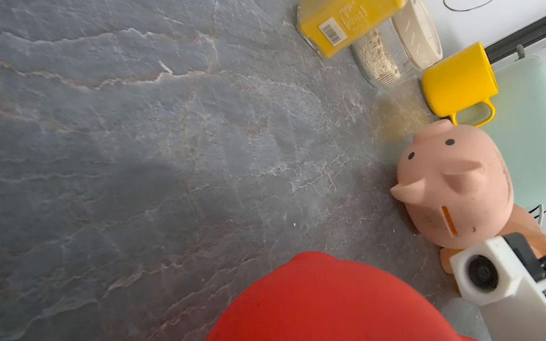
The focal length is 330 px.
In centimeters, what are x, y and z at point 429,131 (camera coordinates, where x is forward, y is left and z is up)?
(29.3, -14.8, 3.4)

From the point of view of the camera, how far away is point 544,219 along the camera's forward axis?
0.601 metres

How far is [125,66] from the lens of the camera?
0.532ft

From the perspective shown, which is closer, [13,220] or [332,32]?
[13,220]

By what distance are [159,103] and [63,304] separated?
0.087 m

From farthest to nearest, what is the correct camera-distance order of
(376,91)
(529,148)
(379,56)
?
(529,148) > (376,91) > (379,56)

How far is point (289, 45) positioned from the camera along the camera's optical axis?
0.267 meters

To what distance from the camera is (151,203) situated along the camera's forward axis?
0.149m

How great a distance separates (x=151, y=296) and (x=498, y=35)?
32.71 inches

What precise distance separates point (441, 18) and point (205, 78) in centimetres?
60.7

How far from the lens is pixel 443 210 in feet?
0.896

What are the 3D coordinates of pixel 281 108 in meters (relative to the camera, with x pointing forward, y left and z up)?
(0.234, -0.008, 0.040)

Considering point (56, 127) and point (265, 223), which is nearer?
point (56, 127)

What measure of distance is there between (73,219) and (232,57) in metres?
0.127

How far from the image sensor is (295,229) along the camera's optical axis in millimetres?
205

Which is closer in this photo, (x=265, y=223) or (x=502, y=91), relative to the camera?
(x=265, y=223)

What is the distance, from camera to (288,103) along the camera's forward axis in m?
0.241

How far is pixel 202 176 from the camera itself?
17.1 cm

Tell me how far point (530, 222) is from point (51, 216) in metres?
0.393

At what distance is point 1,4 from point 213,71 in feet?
0.291

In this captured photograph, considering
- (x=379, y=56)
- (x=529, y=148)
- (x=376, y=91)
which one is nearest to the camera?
(x=379, y=56)

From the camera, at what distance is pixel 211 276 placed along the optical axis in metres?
0.157

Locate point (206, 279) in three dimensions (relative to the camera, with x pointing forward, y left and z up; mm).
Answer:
(155, 29, -47)
